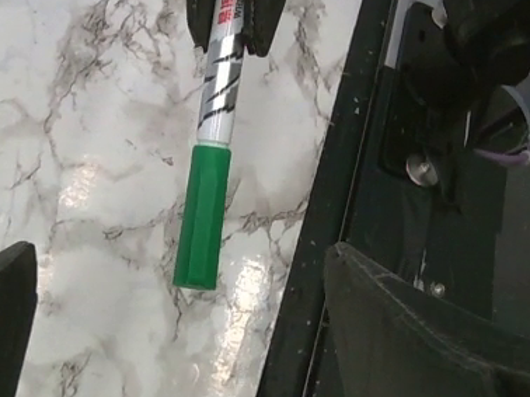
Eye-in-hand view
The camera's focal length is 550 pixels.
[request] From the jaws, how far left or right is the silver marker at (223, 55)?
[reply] 1.1 centimetres to the right
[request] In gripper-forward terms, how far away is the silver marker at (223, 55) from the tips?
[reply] ~4.2 centimetres
